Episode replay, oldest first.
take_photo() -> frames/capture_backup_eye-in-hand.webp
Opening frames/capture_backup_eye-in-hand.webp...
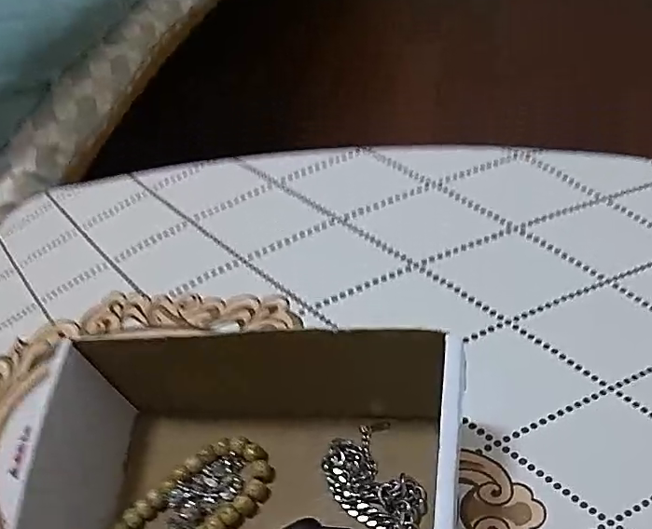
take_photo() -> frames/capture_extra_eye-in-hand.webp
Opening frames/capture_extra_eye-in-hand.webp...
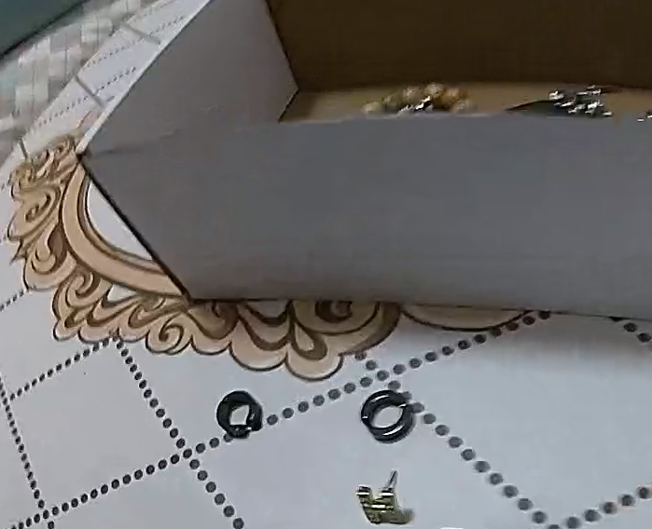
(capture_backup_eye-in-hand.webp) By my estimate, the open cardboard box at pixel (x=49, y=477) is 22.2cm from the camera.
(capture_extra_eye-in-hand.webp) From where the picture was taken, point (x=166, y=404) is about 17.7cm away.
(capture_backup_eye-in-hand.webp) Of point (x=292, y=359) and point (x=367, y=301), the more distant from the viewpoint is point (x=367, y=301).
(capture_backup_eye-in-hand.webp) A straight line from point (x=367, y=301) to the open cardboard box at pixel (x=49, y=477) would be 18.5cm long.
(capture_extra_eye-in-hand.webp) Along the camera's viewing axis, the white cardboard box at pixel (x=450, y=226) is 13.7cm out.
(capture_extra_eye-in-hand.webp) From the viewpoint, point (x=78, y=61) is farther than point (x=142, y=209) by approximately 29.5cm.
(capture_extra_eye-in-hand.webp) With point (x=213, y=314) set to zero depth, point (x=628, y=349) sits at -5.6cm.
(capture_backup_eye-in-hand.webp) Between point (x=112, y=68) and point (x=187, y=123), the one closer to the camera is point (x=112, y=68).
